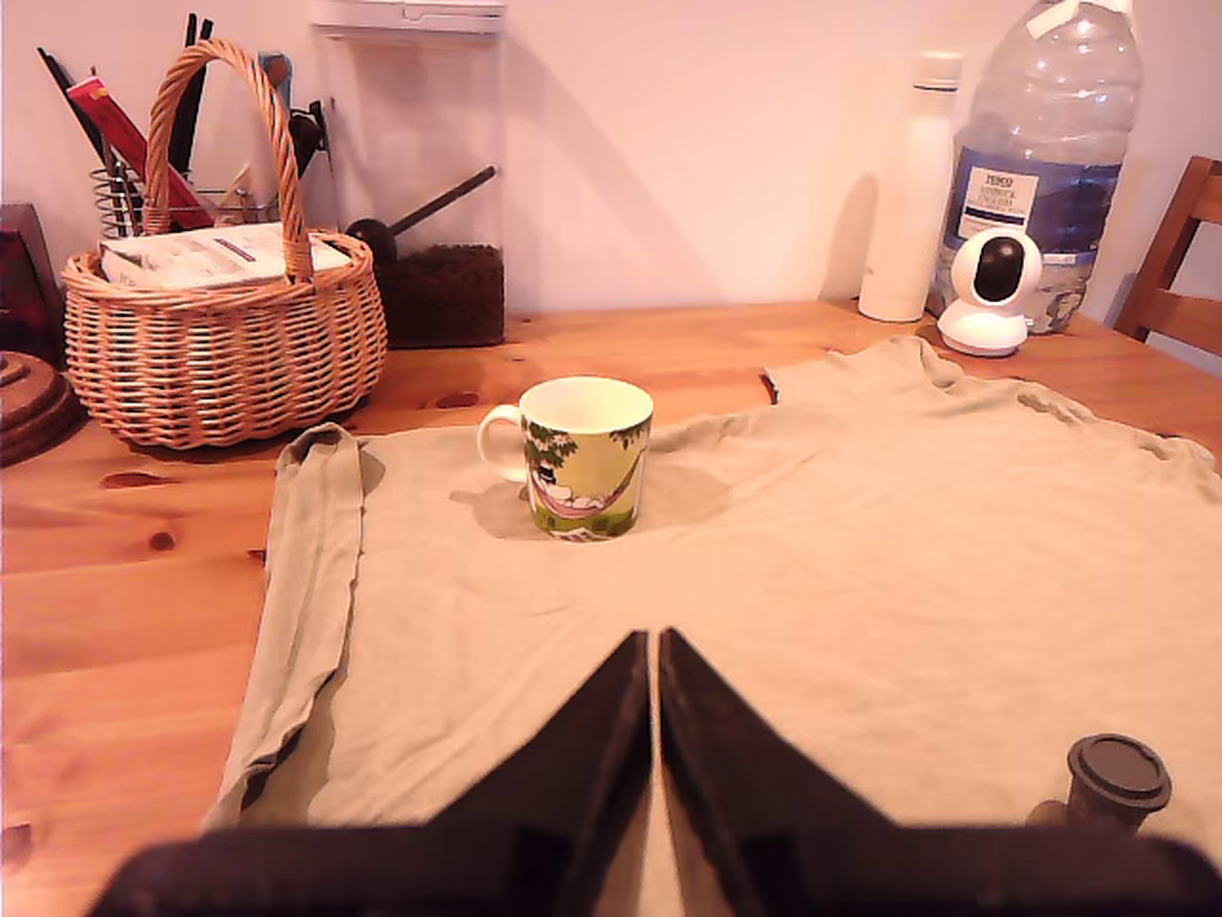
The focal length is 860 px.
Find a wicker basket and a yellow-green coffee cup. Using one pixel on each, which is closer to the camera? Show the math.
Wicker basket: pixel (228, 323), depth ≈ 56.6 cm
Yellow-green coffee cup: pixel (585, 455), depth ≈ 50.0 cm
Compare the depths: 50.0 < 56.6
Closer to the camera: yellow-green coffee cup
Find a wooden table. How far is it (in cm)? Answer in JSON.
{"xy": [115, 572], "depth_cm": 49.1}
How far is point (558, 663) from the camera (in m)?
0.43
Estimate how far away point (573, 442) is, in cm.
49.4
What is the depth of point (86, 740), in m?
0.38
